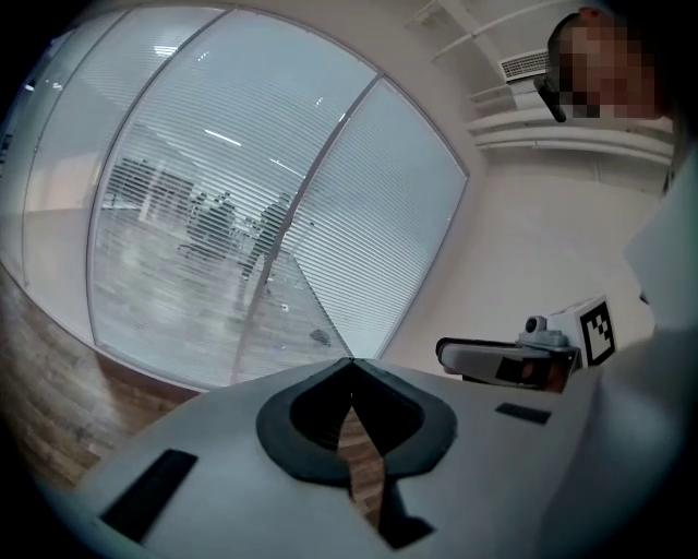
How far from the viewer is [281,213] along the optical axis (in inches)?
28.75

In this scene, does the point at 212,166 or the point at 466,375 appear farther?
the point at 212,166

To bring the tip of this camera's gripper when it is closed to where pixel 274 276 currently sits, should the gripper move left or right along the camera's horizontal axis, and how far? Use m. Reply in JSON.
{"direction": "left", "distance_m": 0.397}

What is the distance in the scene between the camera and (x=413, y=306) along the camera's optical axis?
138.2 centimetres

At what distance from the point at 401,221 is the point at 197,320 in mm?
1364

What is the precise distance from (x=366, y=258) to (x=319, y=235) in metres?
0.340

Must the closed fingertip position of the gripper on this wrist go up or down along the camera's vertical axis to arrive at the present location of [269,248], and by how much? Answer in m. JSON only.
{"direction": "up", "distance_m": 0.203}

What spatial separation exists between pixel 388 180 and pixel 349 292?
2.449 feet

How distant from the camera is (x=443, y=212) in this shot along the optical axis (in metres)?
1.195

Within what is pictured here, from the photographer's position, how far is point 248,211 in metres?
0.664

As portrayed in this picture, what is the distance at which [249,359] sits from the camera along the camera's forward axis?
879 millimetres

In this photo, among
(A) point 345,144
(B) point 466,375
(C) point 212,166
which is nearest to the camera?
(B) point 466,375

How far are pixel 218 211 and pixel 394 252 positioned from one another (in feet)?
3.419

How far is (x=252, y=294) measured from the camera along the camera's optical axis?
2.566 ft

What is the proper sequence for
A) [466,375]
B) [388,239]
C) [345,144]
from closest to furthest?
1. [466,375]
2. [345,144]
3. [388,239]

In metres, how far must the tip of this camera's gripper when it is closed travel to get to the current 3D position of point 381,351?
1.450

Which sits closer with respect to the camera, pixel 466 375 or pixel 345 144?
pixel 466 375

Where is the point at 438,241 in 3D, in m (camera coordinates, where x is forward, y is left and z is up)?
(1.277, -0.758, 0.314)

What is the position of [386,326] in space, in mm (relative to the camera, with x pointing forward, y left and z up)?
(1325, -312, -401)

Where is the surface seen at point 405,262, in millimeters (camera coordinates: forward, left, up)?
(1183, -415, 121)

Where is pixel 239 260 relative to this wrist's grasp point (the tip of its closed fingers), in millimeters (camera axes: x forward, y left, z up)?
(600, 538, 143)

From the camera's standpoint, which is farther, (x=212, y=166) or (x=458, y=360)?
(x=212, y=166)

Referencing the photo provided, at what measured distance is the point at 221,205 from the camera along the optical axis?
0.602 m

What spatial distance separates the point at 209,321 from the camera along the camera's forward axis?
71.5cm

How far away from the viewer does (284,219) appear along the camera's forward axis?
737 mm

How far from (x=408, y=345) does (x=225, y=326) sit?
152.5cm

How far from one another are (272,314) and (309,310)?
0.711 feet
